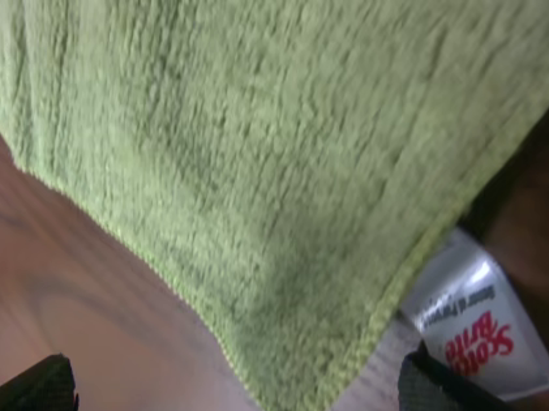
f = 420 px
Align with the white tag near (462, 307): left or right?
right
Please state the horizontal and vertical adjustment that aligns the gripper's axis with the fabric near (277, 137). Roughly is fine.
right 1 centimeter / up 5 centimeters
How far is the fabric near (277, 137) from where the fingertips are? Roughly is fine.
6 centimeters
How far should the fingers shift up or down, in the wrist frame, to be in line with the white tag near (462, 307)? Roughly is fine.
up 2 centimeters
